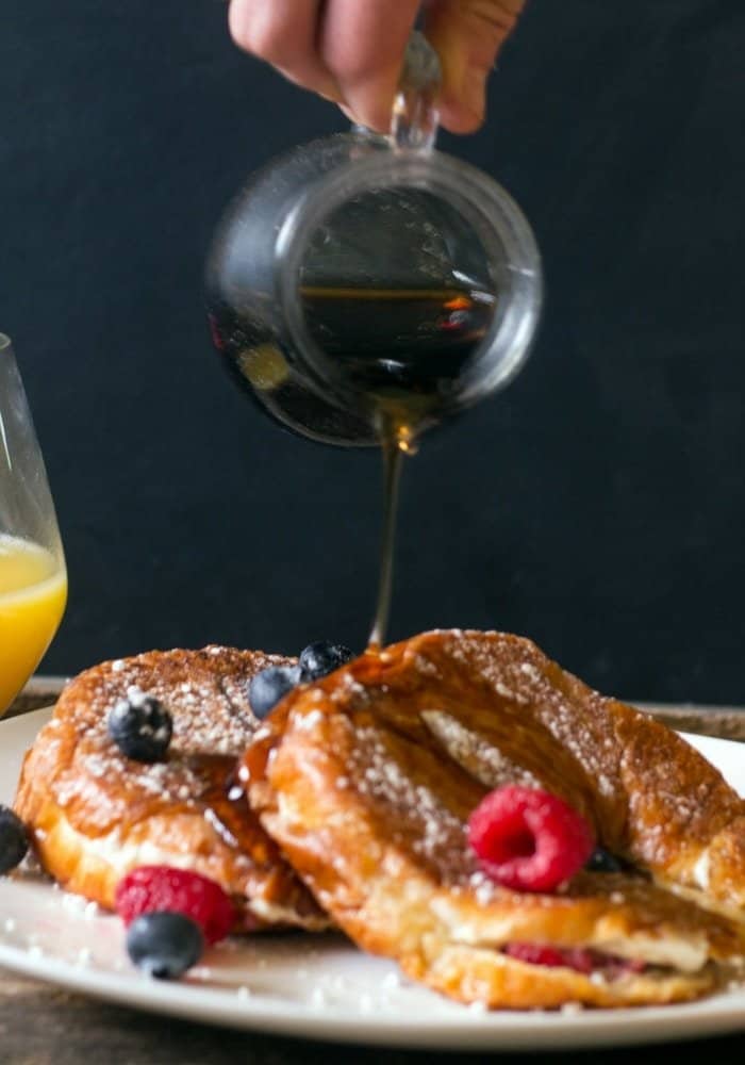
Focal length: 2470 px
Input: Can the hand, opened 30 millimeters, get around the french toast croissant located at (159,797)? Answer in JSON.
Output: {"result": false}
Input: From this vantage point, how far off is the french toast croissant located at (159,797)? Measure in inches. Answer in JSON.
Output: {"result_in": 19.2}
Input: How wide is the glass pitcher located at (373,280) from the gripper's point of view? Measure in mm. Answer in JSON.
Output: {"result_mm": 71}
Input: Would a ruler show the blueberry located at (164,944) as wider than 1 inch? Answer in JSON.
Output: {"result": false}
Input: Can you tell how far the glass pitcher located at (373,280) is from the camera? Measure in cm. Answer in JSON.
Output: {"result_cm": 54.5}
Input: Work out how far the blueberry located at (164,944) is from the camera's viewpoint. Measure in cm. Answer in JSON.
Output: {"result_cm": 43.9}
